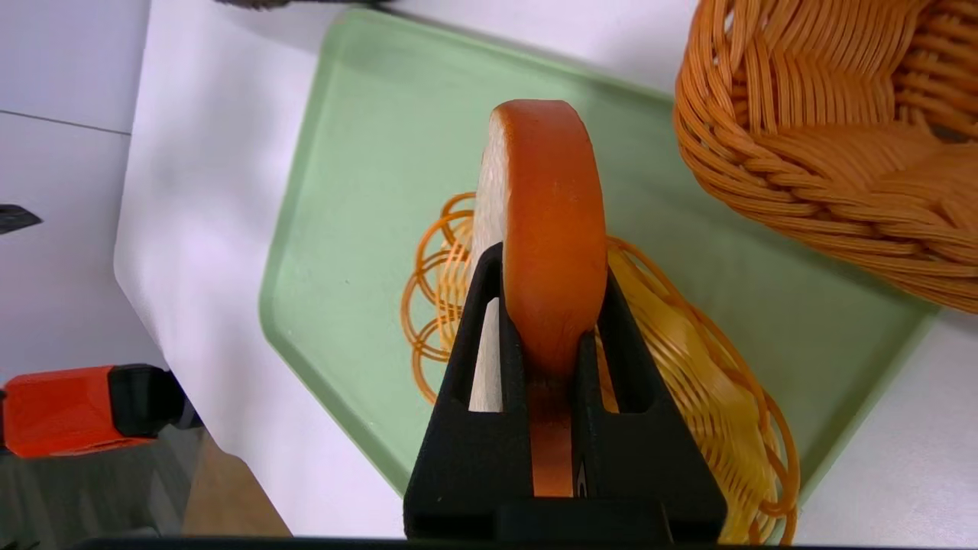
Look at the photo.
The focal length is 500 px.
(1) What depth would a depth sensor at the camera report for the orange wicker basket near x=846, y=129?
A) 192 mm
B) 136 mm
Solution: B
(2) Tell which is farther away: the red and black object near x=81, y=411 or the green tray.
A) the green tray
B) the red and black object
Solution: B
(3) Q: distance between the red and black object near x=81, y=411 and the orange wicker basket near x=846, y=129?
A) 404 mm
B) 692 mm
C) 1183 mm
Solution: B
